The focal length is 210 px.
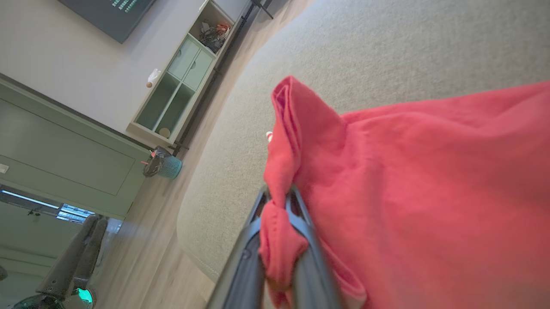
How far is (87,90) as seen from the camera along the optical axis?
1.733 metres

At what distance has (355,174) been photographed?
0.353 feet

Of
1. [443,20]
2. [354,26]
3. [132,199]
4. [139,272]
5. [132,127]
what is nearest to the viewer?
[443,20]

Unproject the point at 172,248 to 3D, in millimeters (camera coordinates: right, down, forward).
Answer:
(-595, 441, 1218)

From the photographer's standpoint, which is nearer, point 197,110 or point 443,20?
point 443,20

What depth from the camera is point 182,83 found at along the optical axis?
1955mm

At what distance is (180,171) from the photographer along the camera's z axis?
1.821m

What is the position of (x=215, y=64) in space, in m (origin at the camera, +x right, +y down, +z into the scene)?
(-0.612, -1.104, 2.162)

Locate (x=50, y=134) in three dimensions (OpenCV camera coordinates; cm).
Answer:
(-215.1, -36.5, 194.0)

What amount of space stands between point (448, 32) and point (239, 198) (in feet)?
0.757

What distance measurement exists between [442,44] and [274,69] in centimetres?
23.1

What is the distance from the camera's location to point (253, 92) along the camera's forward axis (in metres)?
0.349

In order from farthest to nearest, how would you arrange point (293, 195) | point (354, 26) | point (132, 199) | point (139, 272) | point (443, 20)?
1. point (132, 199)
2. point (139, 272)
3. point (354, 26)
4. point (443, 20)
5. point (293, 195)

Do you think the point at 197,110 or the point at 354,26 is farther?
the point at 197,110

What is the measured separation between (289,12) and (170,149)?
155.3 cm

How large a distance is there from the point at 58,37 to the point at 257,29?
1684 millimetres

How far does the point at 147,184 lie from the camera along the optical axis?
8.324 ft

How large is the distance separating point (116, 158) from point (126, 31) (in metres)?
1.323

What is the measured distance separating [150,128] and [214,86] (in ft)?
2.886

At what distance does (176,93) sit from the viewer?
1.972 m

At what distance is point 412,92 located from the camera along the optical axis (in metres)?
0.132

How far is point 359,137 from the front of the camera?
118 millimetres
